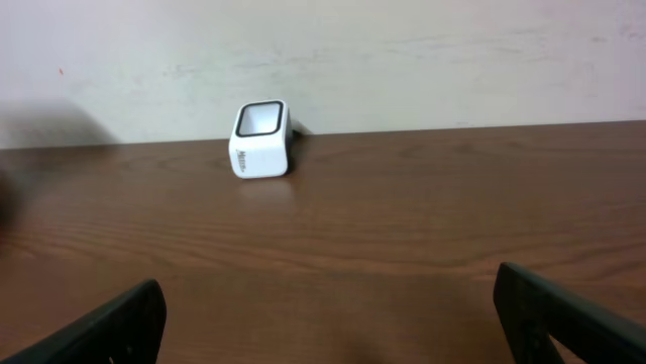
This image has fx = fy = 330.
Need the closer of the spot at pixel [551, 113] and the spot at pixel [597, 332] to the camera.
The spot at pixel [597, 332]
How far off is the spot at pixel [207, 278] from whoever took this picture? Answer in cm.
34.6cm
How far would I have to move to get from the spot at pixel [427, 175] to the spot at pixel [605, 185] in a straight line? Answer in cm.
20.3cm
Who's farther from the camera here, the spot at pixel [462, 37] or the spot at pixel [94, 119]?
The spot at pixel [94, 119]
How far back from the lens is the spot at pixel [605, 185]? Answer in cm.
38.5cm
How far is the spot at pixel [427, 175] from me, looking through this camera? Answer in cm.
45.9cm
